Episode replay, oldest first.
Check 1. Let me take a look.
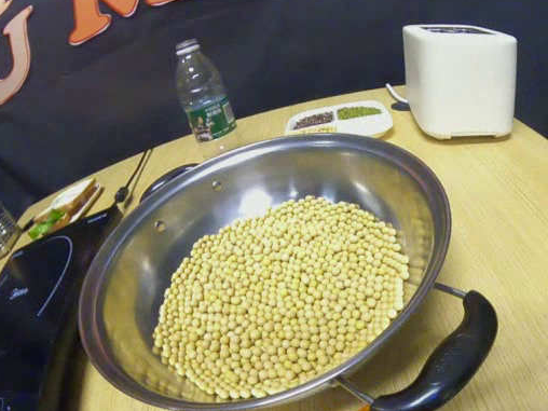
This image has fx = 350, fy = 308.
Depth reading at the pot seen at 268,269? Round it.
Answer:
Roughly 10 inches
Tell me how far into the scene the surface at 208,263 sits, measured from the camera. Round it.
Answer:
Roughly 11 inches
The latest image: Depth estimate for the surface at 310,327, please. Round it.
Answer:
Roughly 8 inches
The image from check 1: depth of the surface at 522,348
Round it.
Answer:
Roughly 5 inches
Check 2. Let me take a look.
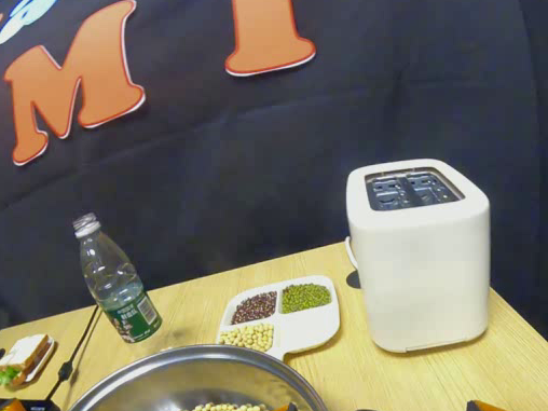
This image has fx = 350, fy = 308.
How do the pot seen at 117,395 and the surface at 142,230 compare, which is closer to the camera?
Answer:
The pot seen at 117,395
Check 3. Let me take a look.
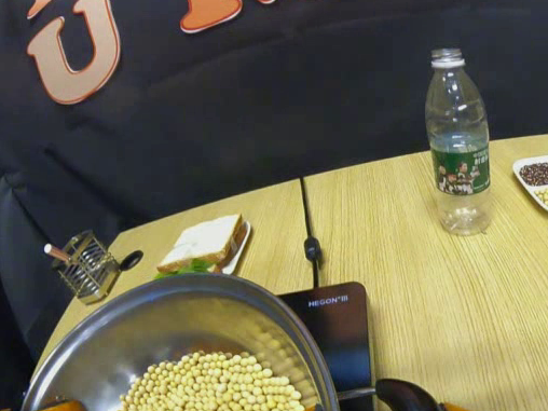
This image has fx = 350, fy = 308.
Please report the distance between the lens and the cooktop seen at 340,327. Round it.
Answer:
Roughly 9 inches
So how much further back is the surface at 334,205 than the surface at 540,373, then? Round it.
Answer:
Roughly 13 inches
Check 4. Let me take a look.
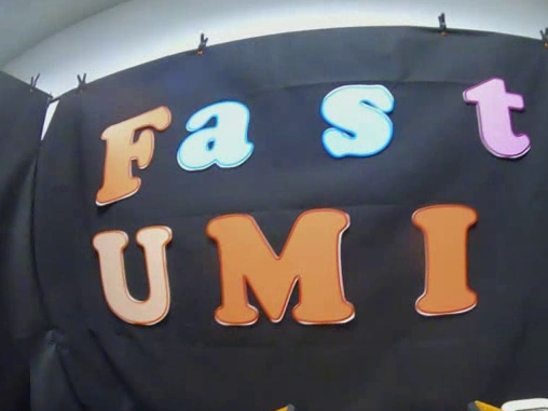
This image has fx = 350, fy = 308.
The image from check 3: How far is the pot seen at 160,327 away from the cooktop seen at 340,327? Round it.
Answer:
Roughly 6 inches
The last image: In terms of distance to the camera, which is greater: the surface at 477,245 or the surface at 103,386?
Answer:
The surface at 103,386
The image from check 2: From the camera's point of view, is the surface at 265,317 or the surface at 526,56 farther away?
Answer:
The surface at 526,56
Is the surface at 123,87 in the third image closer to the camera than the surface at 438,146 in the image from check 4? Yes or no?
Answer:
Yes
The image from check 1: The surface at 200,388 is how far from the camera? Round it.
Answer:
Roughly 7 inches
